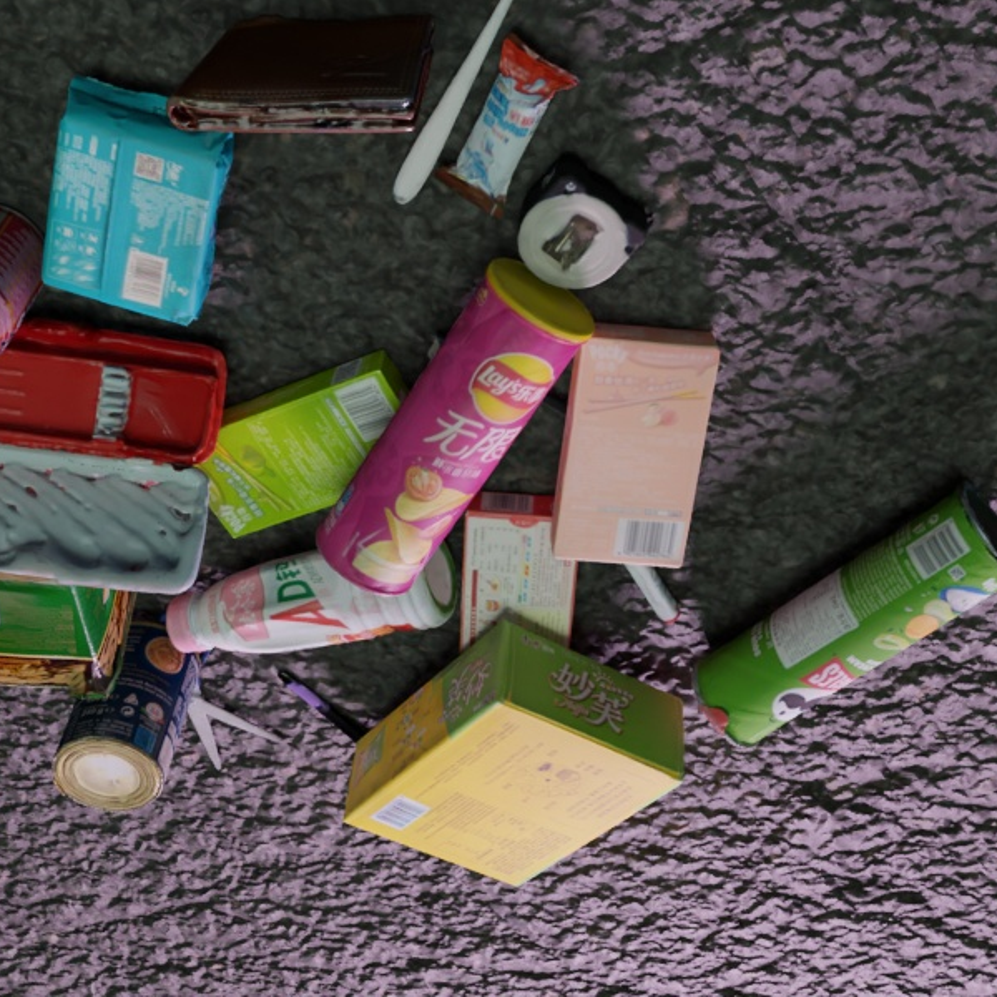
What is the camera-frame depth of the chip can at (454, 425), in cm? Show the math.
Edges: (548, 286), (356, 585)
Physical size parallel to the image plane ≈ 21.1 cm
Size in the image = sqrt((548 - 356)^2 + (585 - 286)^2) = 355 px
Focal length ≈ 1520 px
Distance = focal length * physical size / size in the image = 1520 * 21.1 / 355 = 90.3 cm
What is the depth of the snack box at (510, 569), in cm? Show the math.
Edges: (484, 491), (484, 630)
Physical size parallel to the image plane ≈ 9.5 cm
Size in the image = 630 - 491 = 139 px
Distance = focal length * physical size / size in the image = 1520 * 9.5 / 139 = 103.9 cm
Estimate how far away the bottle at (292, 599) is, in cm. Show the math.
Edges: (166, 623), (456, 577)
Physical size parallel to the image plane ≈ 19.8 cm
Size in the image = sqrt((456 - 166)^2 + (623 - 577)^2) = 294 px
Distance = focal length * physical size / size in the image = 1520 * 19.8 / 294 = 102.4 cm
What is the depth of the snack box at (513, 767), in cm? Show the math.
Edges: (345, 818), (681, 701)
Physical size parallel to the image plane ≈ 25.3 cm
Size in the image = sqrt((681 - 345)^2 + (818 - 701)^2) = 356 px
Distance = focal length * physical size / size in the image = 1520 * 25.3 / 356 = 108.0 cm
